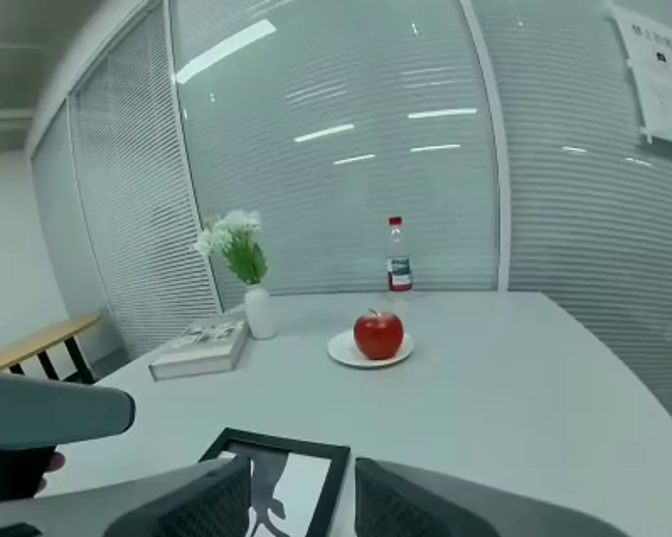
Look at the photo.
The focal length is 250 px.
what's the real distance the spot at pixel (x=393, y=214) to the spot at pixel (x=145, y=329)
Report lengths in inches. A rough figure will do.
59 in
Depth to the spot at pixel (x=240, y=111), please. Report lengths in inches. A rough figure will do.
34 in
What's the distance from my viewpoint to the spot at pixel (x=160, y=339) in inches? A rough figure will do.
49 in
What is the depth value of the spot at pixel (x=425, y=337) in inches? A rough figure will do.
18 in
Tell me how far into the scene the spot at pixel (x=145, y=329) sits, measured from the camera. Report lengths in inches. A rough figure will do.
50 in
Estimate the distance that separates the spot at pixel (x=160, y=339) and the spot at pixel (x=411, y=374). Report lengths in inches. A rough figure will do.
58 in
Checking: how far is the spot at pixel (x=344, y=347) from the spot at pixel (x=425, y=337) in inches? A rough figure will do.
6 in
